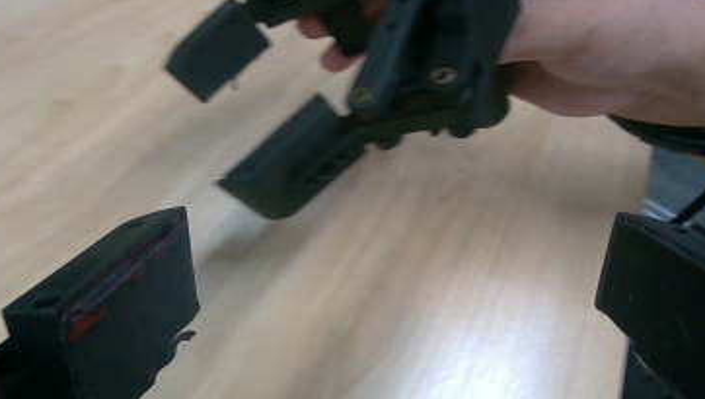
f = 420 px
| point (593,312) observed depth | 9.3 in |
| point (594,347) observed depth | 8.8 in |
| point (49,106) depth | 9.9 in |
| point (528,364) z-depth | 8.3 in |
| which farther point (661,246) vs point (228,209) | Point (228,209) |
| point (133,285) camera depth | 2.6 in |
